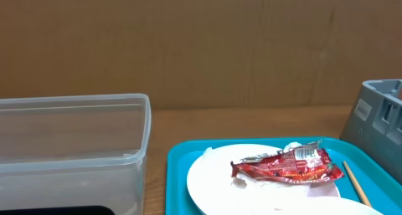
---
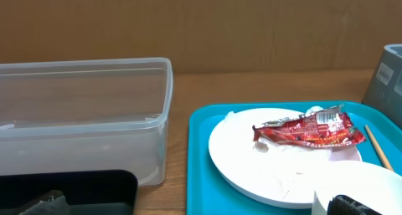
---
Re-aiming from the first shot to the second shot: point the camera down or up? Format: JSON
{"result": "down"}
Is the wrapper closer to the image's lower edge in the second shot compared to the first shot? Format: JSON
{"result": "no"}
